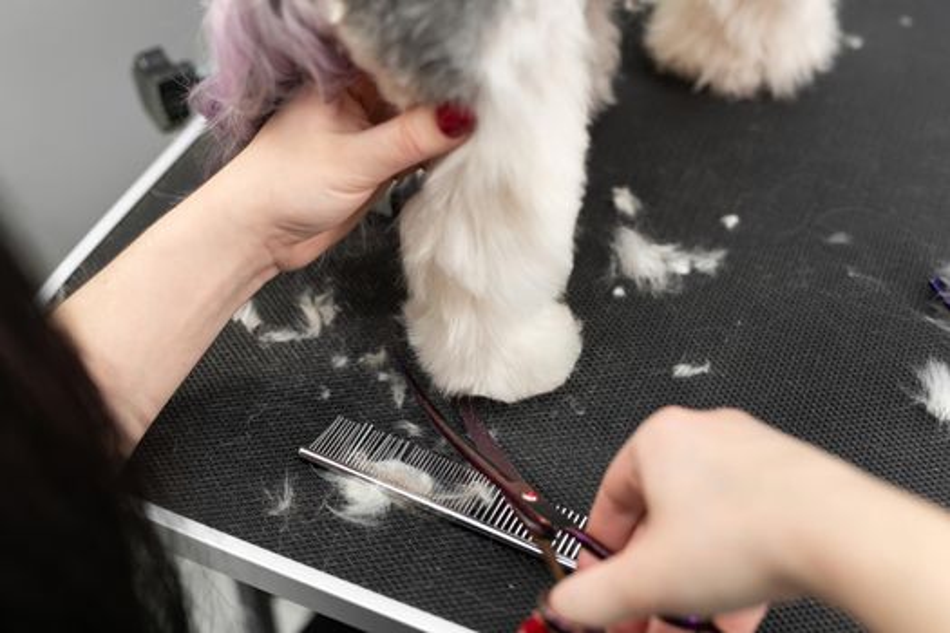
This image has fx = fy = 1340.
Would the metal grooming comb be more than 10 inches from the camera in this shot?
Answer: yes
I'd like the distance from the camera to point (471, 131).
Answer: roughly 23.1 inches
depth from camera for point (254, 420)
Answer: roughly 27.3 inches
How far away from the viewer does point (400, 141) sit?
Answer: roughly 23.5 inches
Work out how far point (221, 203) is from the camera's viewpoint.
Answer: roughly 25.5 inches
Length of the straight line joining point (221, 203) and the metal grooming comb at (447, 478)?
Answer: roughly 6.8 inches
